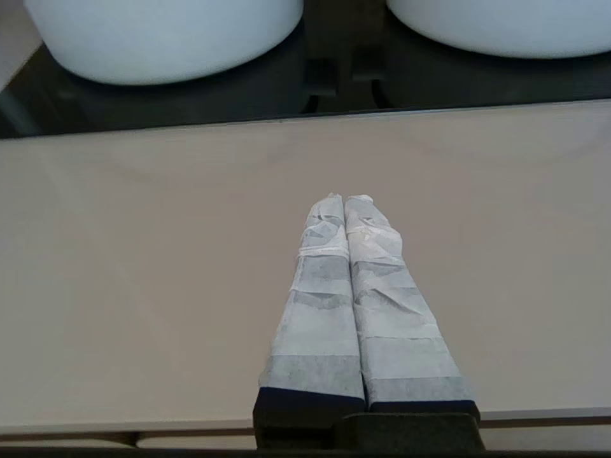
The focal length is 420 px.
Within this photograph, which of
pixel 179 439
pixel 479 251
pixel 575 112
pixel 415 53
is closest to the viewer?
pixel 179 439

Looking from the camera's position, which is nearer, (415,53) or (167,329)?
(167,329)

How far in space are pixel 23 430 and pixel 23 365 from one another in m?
0.039

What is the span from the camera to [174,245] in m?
0.290

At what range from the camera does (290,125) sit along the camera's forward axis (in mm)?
376

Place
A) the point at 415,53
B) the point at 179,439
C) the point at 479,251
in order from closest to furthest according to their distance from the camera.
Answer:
the point at 179,439 < the point at 479,251 < the point at 415,53

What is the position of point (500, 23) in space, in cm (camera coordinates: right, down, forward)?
(19.1, -20.1, 40.1)

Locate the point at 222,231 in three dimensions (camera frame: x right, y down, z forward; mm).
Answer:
(-59, 2, 295)

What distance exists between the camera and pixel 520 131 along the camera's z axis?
0.348 m

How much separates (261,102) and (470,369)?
0.993 feet

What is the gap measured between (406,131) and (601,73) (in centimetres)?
21.4

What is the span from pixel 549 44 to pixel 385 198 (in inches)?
10.18

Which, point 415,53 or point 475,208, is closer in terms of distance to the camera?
point 475,208

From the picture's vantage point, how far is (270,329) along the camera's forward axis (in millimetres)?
241

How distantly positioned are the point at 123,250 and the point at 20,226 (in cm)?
9.3

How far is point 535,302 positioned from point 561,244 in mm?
53

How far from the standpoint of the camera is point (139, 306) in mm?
259

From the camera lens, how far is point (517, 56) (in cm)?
41.8

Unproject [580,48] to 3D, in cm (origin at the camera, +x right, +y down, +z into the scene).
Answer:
(27.0, -17.8, 40.2)

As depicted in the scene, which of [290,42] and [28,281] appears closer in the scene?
[28,281]

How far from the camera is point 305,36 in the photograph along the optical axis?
0.491 metres

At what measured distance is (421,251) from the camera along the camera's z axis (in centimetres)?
27.2

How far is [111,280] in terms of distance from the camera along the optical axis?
0.899ft
